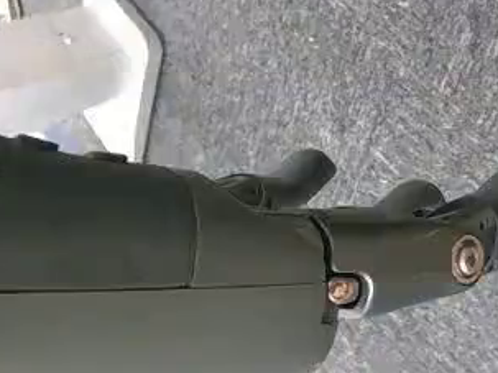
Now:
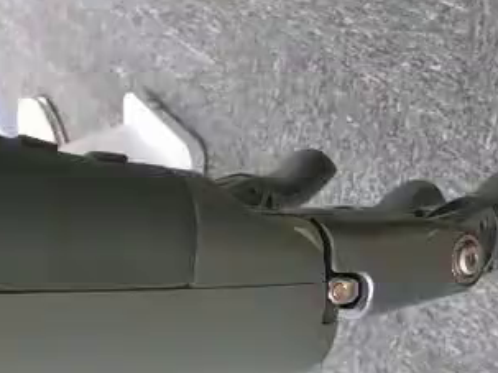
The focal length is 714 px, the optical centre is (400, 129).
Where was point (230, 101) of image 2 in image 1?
[195, 0]
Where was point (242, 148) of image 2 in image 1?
[201, 50]
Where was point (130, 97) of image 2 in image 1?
out of view
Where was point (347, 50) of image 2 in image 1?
out of view
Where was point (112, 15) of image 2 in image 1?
out of view
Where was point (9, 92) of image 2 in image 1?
out of view
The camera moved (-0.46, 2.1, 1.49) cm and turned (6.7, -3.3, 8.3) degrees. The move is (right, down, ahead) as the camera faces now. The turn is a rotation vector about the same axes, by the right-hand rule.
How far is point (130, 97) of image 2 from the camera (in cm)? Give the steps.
In image 1: out of view, so can't triangulate
Estimated depth: about 140.5 cm
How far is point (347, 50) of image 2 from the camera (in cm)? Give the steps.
In image 1: out of view, so can't triangulate
Estimated depth: about 91.9 cm
